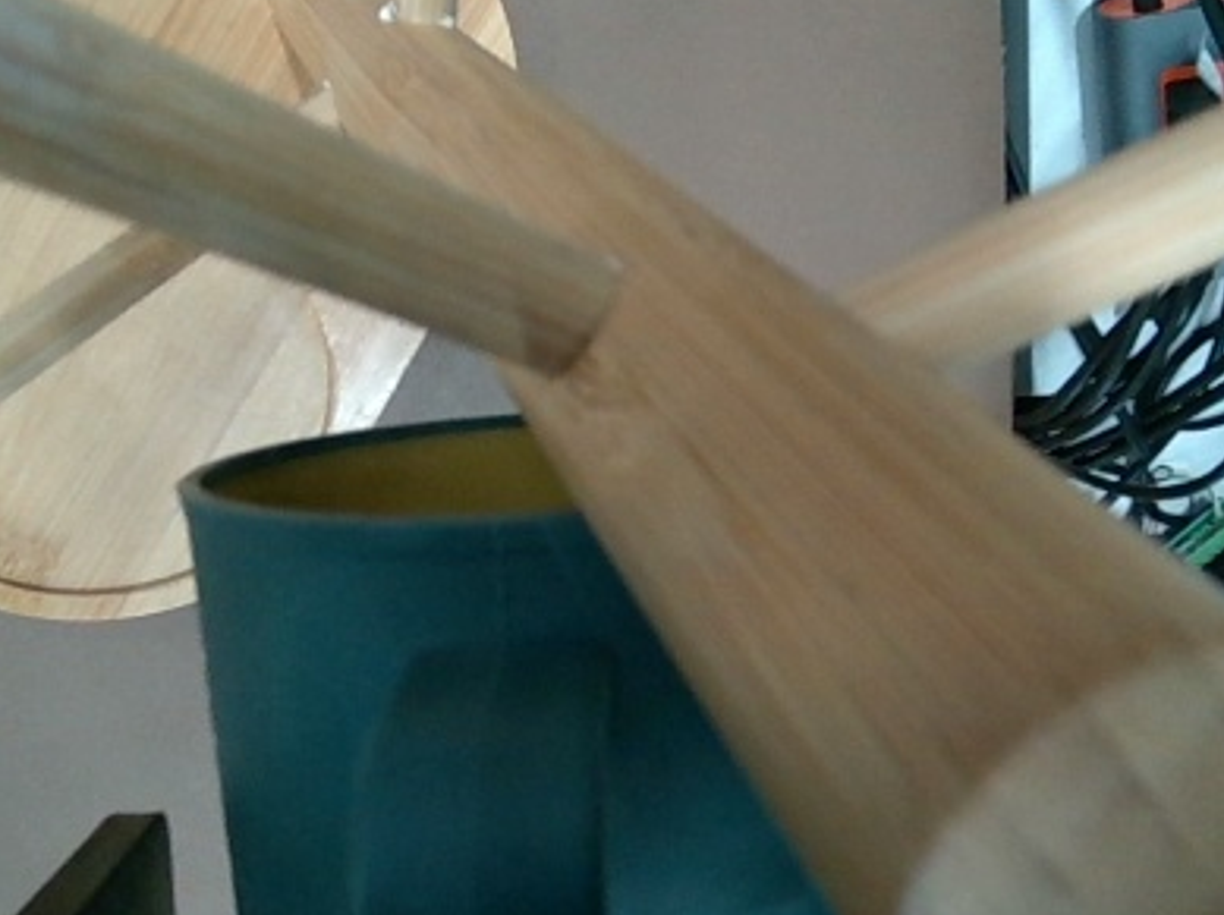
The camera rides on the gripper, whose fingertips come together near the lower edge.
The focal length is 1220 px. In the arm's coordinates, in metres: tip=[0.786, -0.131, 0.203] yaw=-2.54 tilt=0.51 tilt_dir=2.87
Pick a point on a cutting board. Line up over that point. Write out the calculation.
Cutting board: pixel (26, 507)
Going straight down, the gripper lands at: (320, 354)
Offset right in the picture ≈ -0.081 m
Offset up in the picture ≈ -0.032 m
Picture right, in the arm's axes = (cos(yaw), sin(yaw)) = (cos(-2.54), sin(-2.54)) = (-0.824, -0.566)
Picture up, in the arm's axes = (-sin(yaw), cos(yaw)) = (0.566, -0.824)
Move = offset right × picture right + offset up × picture up = -0.081 × (-0.824, -0.566) + (-0.032) × (0.566, -0.824) = (0.049, 0.072) m
Target = tip + move = (0.786, -0.131) + (0.049, 0.072) = (0.835, -0.059) m
Distance to move = √(0.049² + 0.072²) = 0.087 m
Already lined up (within 0.02 m)? 0.087 ≥ 0.02, so no
